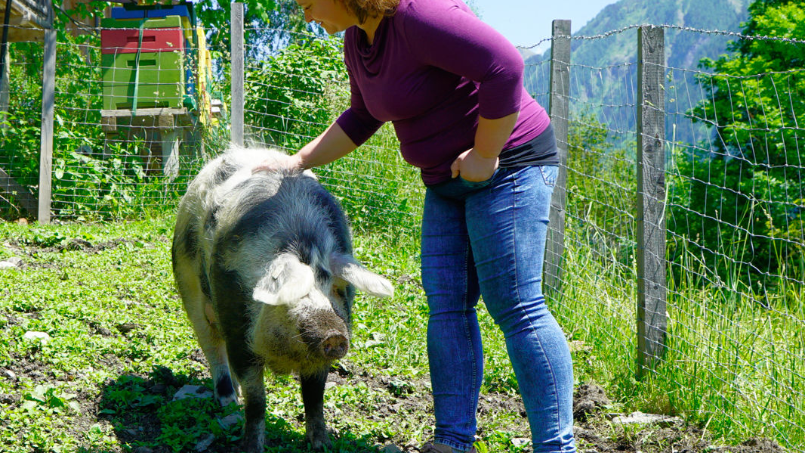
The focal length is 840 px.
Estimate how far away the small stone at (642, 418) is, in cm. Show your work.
Endpoints: (612, 418), (680, 418)
True size ≈ 31.8 cm
Size in the image = 680 − 612 = 68 px
Distance = focal length × true size ÷ size in the image = 840 × 31.8 ÷ 68 = 392.8 cm
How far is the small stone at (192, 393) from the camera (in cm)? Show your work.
Endpoints: (173, 395), (212, 392)
True size ≈ 20.2 cm
Size in the image = √((212 − 173)² + (395 − 392)²) = 39 px
Distance = focal length × true size ÷ size in the image = 840 × 20.2 ÷ 39 = 435.1 cm
